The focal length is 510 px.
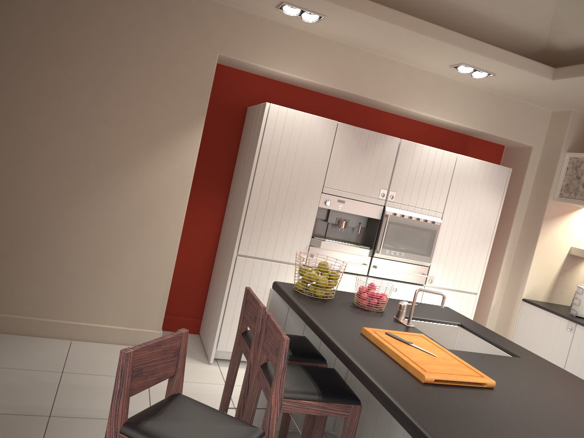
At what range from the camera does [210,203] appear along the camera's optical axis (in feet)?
15.9

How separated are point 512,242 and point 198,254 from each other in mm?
3351

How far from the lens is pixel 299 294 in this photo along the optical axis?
3136 millimetres

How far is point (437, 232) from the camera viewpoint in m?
4.78

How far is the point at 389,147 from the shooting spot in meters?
4.53

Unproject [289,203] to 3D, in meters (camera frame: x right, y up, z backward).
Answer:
(-0.02, 0.11, -4.32)

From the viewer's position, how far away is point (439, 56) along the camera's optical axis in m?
4.33

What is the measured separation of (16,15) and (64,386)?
2.73 meters

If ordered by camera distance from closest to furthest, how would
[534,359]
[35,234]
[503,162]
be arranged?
1. [534,359]
2. [35,234]
3. [503,162]

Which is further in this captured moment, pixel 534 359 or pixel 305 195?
pixel 305 195

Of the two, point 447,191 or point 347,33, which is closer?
point 347,33

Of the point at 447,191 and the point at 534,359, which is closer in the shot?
the point at 534,359

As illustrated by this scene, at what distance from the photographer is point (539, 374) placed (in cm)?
258

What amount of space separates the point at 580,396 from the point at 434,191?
2595 mm

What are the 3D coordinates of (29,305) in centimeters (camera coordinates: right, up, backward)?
(-213, -73, -410)

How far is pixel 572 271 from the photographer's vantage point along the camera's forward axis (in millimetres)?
5434

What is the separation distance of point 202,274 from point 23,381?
1877 millimetres

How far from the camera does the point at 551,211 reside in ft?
17.2

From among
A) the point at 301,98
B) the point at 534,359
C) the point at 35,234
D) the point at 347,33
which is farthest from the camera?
the point at 301,98

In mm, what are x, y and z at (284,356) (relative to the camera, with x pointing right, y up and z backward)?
(-32, -635, -2290)

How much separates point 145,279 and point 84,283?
49cm

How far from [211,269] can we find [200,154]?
1124 millimetres

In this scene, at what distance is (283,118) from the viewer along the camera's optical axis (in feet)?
13.8
